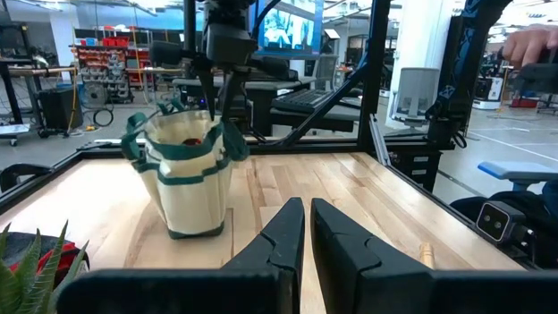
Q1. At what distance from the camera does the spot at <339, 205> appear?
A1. ~456 mm

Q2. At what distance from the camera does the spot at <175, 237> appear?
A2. ~374 mm

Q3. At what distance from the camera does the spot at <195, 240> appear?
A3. ~367 mm

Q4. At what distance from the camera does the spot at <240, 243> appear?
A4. ~362 mm

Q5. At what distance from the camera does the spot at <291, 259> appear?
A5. ~63 mm

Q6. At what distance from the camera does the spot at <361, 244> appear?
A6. ~69 mm

